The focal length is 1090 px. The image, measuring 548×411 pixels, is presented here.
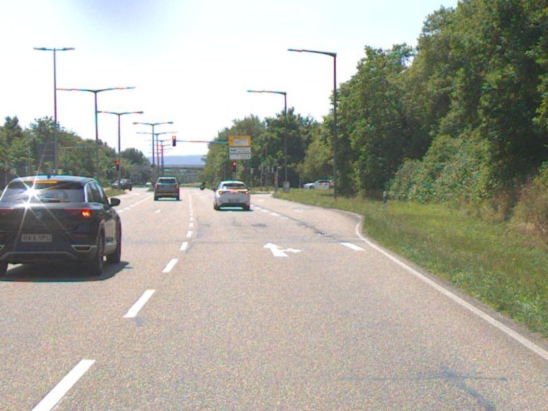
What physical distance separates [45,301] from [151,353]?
170 inches

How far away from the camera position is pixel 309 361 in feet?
30.1

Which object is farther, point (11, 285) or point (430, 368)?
point (11, 285)

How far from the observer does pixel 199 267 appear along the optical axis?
18935 millimetres

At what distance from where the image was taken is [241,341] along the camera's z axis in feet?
34.1

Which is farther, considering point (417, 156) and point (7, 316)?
point (417, 156)

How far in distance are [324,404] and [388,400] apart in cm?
49

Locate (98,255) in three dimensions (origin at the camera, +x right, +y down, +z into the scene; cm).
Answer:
(-274, 74, 1720)

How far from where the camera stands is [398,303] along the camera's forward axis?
13.4 m

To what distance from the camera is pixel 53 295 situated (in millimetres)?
14495

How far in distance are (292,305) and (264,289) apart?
1.79 m

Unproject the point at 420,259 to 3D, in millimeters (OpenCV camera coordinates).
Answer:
(2702, 943, 20035)

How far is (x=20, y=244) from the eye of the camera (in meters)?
16.4

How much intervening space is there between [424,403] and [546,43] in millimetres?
16033

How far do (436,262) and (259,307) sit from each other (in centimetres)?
652

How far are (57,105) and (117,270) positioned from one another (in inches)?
1879

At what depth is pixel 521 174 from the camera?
37581 mm

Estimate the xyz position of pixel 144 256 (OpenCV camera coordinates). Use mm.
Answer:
(-2560, 952, 21673)

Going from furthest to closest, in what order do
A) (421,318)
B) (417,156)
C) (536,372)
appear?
(417,156)
(421,318)
(536,372)

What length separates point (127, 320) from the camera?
11.8 meters

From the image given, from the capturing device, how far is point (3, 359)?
31.3ft

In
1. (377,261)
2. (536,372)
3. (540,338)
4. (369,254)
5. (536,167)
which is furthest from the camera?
(536,167)

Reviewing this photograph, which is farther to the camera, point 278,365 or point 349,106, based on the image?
point 349,106
